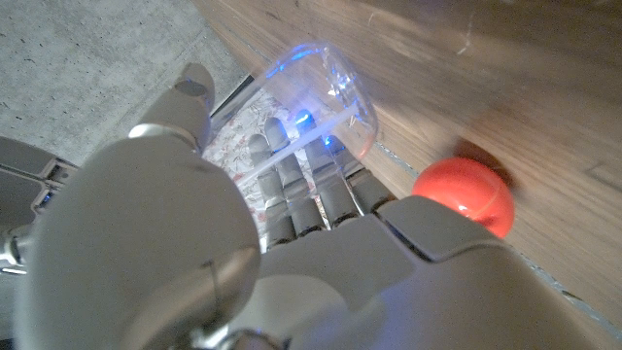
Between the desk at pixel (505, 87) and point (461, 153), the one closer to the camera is the desk at pixel (505, 87).
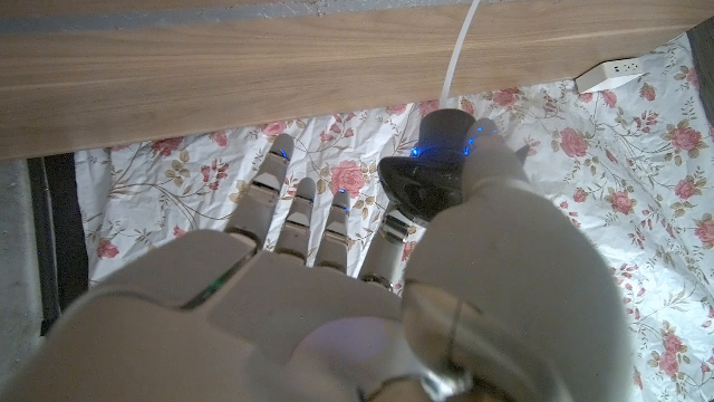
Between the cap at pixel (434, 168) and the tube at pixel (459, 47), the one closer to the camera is the cap.
